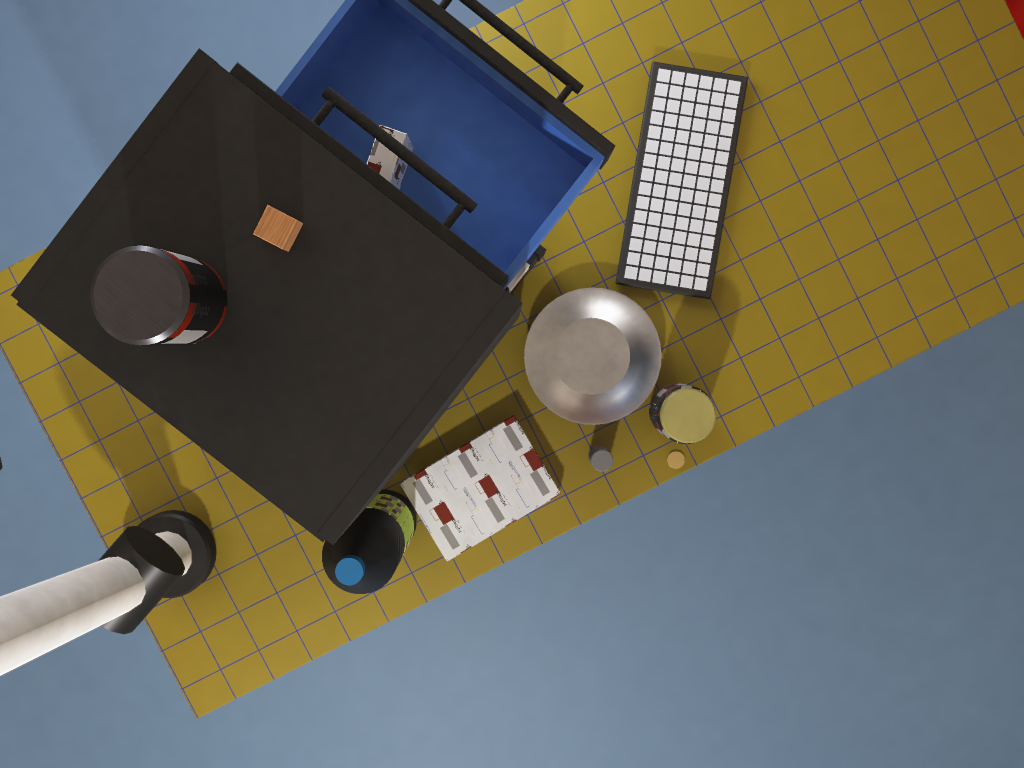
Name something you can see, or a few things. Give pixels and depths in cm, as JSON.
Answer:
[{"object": "coin", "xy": [675, 459], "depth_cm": 141.6}, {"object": "keyboard", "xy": [681, 180], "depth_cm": 138.9}]

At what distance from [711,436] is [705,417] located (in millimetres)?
110

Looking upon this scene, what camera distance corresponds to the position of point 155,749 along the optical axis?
6.911 ft

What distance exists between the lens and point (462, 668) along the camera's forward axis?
82.65 inches

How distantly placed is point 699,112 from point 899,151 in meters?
0.280

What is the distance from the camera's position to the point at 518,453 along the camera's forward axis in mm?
1392

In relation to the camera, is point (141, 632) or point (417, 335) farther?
point (141, 632)

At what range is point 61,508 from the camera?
2.086 m

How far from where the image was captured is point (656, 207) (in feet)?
4.551

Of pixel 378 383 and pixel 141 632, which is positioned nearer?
pixel 378 383

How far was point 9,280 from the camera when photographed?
1409mm

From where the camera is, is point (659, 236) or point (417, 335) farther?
point (659, 236)

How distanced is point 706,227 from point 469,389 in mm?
388

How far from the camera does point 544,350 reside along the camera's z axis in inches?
55.22

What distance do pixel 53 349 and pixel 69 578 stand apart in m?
0.444

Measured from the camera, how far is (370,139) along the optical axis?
3.514 ft

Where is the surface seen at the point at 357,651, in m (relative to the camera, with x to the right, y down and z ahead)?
(-0.314, 0.544, 2.098)

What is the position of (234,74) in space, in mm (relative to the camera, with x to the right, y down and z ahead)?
(-237, -265, 883)
